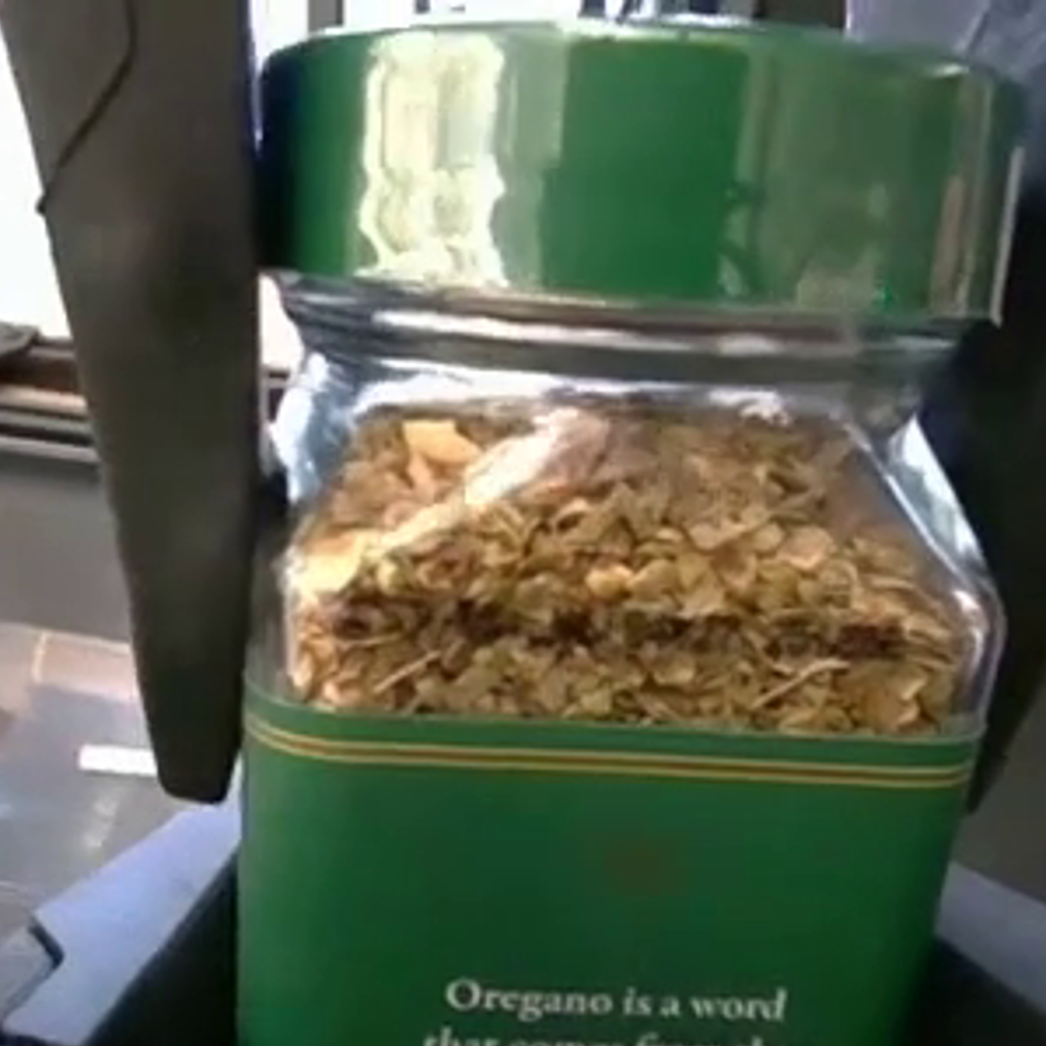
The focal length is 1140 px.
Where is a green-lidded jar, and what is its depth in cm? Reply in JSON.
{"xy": [641, 229], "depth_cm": 5.9}
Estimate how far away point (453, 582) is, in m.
0.065
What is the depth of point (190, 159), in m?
0.063
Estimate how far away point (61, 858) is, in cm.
36.3
